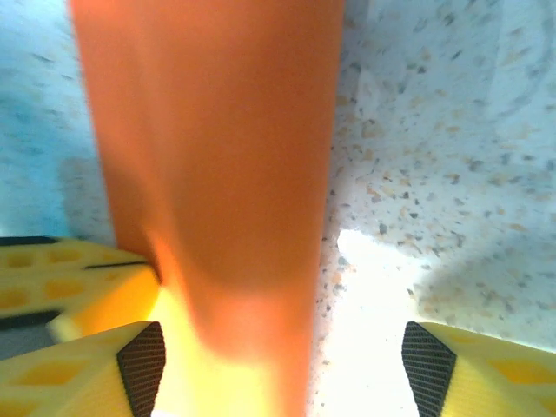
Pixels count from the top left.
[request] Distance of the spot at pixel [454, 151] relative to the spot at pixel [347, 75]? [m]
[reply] About 0.031 m.
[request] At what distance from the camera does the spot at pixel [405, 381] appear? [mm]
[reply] About 111 mm.
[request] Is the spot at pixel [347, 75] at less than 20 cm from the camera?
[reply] Yes.
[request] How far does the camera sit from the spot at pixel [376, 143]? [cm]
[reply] About 8.4 cm.
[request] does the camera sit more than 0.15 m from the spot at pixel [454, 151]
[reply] No.
